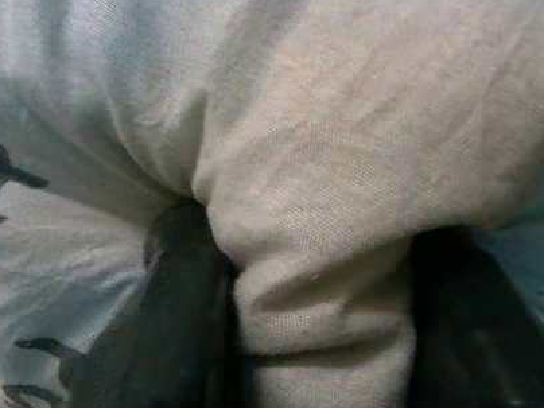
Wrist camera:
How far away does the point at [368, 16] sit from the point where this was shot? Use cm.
Roughly 6.2 centimeters.
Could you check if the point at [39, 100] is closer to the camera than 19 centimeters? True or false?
True.
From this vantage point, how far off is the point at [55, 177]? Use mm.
Roughly 89 millimeters.
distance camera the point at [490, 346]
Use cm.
Roughly 6.1 centimeters.
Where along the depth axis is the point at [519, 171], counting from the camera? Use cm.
Roughly 6.1 centimeters.
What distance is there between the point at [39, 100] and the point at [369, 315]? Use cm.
Roughly 5.3 centimeters.
